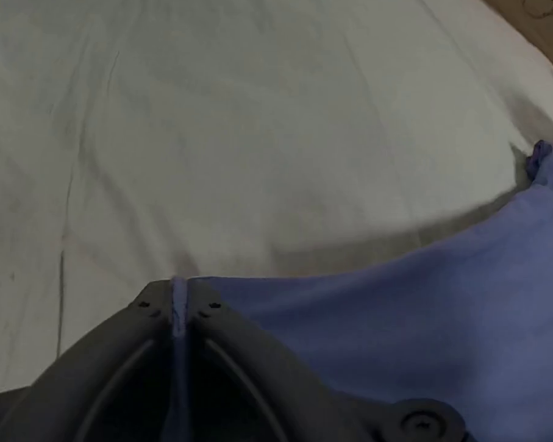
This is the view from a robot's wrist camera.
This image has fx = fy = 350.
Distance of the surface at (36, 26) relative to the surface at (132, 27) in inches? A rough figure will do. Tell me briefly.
Roughly 5 inches in a straight line.

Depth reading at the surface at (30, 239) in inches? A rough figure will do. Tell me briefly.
Looks like 8 inches.

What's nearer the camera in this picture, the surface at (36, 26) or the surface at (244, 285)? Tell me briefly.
Looks like the surface at (244, 285).

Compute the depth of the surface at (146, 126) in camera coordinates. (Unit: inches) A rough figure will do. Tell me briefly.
Roughly 10 inches.

